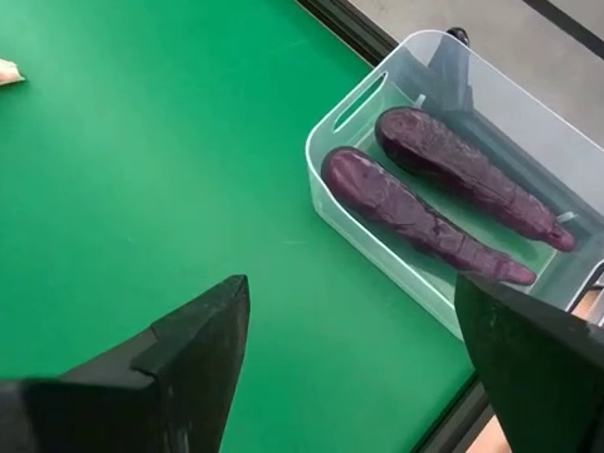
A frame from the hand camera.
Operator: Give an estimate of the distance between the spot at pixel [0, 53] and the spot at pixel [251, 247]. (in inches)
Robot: I get 10.6 in.
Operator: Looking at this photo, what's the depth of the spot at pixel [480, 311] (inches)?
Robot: I'd say 3.6 in.
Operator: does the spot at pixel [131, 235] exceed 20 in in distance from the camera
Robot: Nope.
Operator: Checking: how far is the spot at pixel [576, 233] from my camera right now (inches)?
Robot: I'd estimate 11.7 in.
